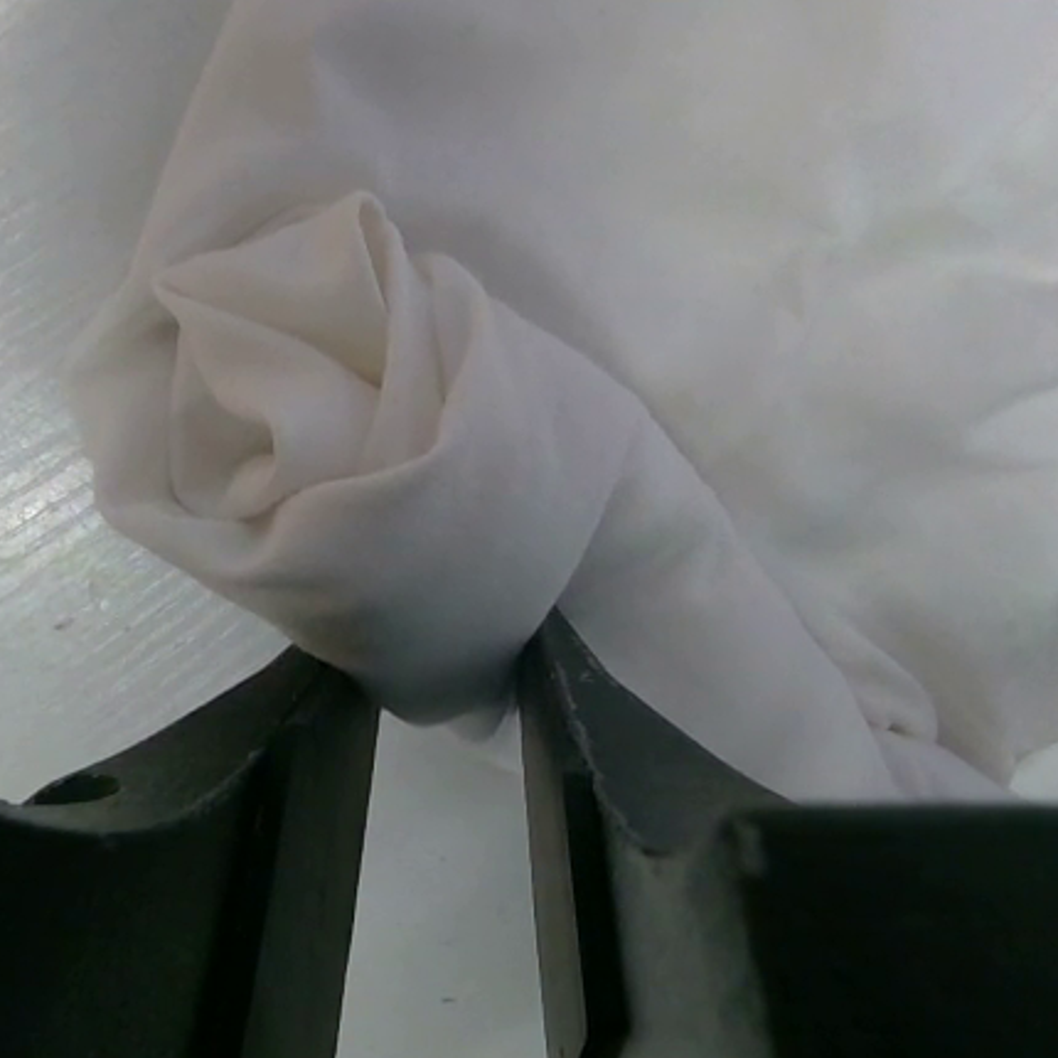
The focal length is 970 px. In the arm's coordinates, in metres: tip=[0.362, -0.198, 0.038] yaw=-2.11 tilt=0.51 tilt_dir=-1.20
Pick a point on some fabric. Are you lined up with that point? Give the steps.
Fabric: pixel (768, 291)
Spot straight below the gripper: (450, 615)
Error right in the image: about 0.066 m
Error up in the image: about 0.038 m
Image right, in the arm's axes = (cos(yaw), sin(yaw)) = (cos(-2.11), sin(-2.11)) = (-0.513, -0.858)
Image up, in the arm's axes = (-sin(yaw), cos(yaw)) = (0.858, -0.513)
Move = error right * image right + error up * image up = 0.066 * (-0.513, -0.858) + 0.038 * (0.858, -0.513) = (-0.001, -0.076) m
New position = tip + move = (0.362, -0.198) + (-0.001, -0.076) = (0.361, -0.274) m
Length of the move = sqrt((-0.001)^2 + (-0.076)^2) = 0.076 m
Lined up (within 0.02 m)? 0.076 >= 0.02, so no
